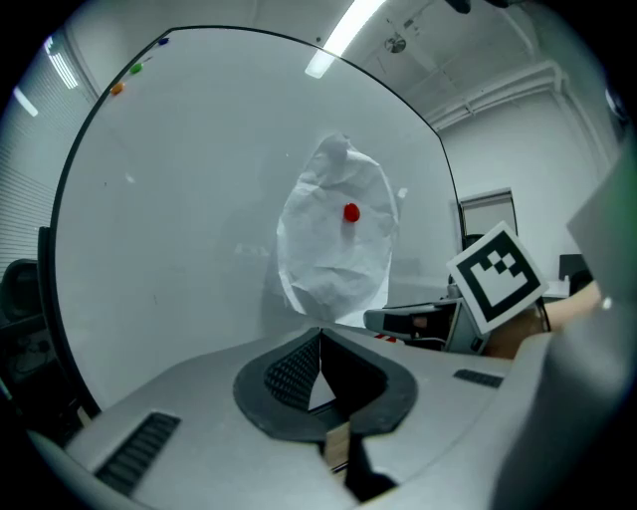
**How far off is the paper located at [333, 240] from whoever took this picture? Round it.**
roughly 21 centimetres

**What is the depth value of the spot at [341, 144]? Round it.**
roughly 22 centimetres

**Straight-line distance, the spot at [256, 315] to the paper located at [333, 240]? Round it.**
roughly 14 centimetres

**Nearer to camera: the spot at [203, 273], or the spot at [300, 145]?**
the spot at [203, 273]

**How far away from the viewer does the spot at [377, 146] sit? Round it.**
roughly 28 centimetres

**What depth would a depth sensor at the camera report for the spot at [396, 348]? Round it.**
roughly 7 centimetres

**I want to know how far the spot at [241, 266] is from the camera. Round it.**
roughly 16 centimetres

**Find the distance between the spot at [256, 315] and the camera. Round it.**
roughly 16 centimetres

